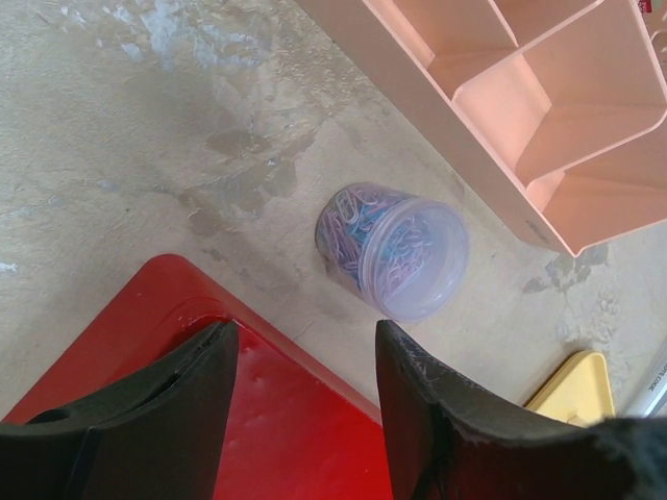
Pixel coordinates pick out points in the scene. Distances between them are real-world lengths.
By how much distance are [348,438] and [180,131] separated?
15.0cm

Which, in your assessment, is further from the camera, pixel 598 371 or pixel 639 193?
pixel 598 371

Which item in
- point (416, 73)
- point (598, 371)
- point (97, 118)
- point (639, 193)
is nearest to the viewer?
point (97, 118)

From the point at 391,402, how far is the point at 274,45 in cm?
16.1

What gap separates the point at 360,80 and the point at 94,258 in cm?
14.9

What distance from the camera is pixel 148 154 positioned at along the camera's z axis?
0.184 meters

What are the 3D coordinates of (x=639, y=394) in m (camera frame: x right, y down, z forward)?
(0.370, 0.174, 0.539)

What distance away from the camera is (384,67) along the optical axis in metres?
0.208

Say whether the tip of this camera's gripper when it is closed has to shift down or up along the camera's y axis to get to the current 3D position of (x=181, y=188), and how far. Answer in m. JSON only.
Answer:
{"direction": "up", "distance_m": 0.053}

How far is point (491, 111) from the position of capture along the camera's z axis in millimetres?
244

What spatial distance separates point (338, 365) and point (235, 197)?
0.124 metres

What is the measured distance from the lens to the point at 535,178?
0.251 m

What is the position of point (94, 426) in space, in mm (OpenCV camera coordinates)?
(-34, 25, 62)

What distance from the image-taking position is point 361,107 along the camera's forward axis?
0.755 ft

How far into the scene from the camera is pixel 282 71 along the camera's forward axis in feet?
0.668

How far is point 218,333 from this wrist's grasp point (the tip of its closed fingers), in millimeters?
32

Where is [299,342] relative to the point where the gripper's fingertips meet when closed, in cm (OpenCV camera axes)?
(-0.9, 2.5, 10.4)

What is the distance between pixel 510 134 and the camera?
10.09 inches

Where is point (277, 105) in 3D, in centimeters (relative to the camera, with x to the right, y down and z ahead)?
(-2.6, -6.7, 20.7)

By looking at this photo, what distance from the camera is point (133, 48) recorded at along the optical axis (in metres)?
0.171

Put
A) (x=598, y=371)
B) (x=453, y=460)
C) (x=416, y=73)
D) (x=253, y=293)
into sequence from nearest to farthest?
(x=453, y=460) → (x=416, y=73) → (x=253, y=293) → (x=598, y=371)

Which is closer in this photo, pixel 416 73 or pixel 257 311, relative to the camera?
pixel 416 73

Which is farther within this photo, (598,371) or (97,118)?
(598,371)

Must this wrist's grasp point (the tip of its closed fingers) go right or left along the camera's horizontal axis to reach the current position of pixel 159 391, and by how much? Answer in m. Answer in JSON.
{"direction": "left", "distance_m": 0.024}

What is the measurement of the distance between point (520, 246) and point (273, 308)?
7.84 inches

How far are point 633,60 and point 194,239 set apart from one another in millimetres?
215

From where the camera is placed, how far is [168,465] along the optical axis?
0.270ft
